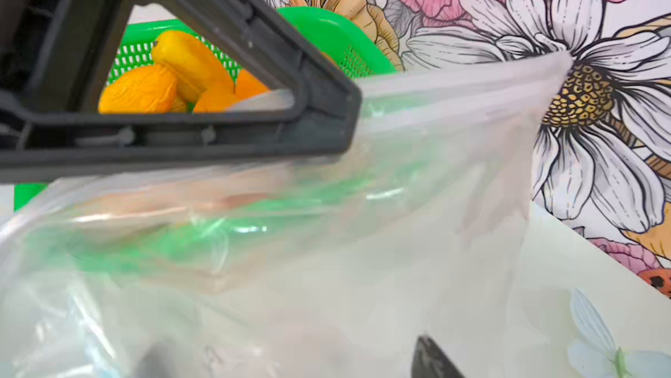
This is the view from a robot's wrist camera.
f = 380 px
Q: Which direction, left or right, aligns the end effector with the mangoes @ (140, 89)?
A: left
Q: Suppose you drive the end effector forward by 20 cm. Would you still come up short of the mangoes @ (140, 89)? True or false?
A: True.
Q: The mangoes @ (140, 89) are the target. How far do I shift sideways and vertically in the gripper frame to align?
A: Left by 15.0 cm; down by 3.9 cm.
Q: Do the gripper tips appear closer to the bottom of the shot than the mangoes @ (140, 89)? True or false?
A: True.
